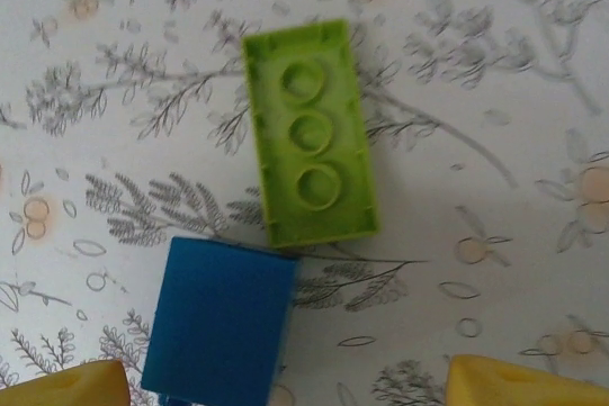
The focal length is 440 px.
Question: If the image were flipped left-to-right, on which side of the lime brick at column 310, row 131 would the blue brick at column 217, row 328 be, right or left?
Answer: right

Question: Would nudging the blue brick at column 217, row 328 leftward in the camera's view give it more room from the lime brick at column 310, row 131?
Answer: yes

